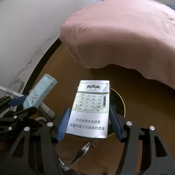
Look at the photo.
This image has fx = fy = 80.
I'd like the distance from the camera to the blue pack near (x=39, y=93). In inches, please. 6.1 inches
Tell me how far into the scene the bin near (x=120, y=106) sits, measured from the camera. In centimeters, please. 35.1 centimeters
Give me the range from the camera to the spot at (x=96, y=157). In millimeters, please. 461 millimeters
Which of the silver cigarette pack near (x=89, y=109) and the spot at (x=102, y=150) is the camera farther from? the spot at (x=102, y=150)
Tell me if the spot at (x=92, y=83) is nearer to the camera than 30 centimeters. yep
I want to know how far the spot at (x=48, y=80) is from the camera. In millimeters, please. 166 millimeters
